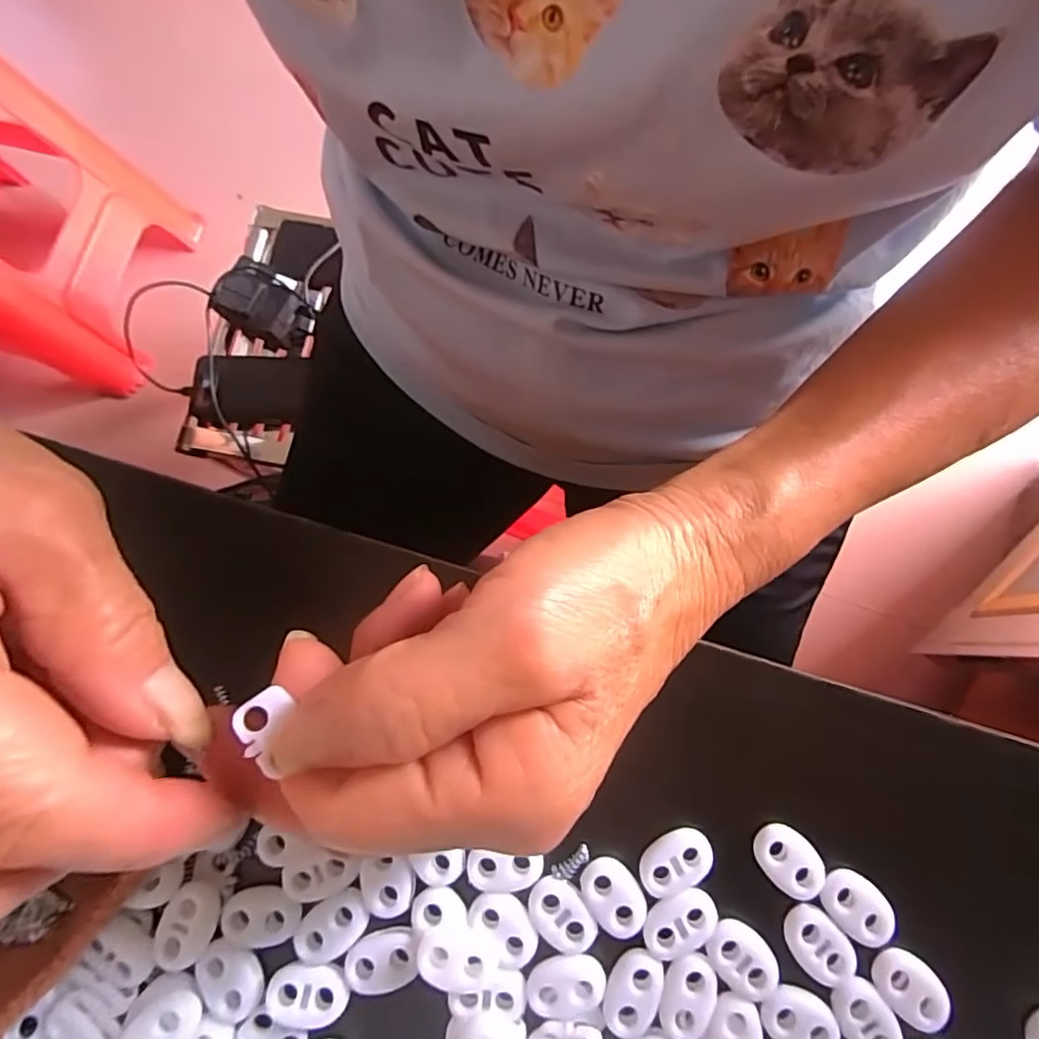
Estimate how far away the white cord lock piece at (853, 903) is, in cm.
17.5
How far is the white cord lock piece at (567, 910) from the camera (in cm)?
17.4
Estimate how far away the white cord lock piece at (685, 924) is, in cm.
17.4
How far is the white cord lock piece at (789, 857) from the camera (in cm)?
17.7
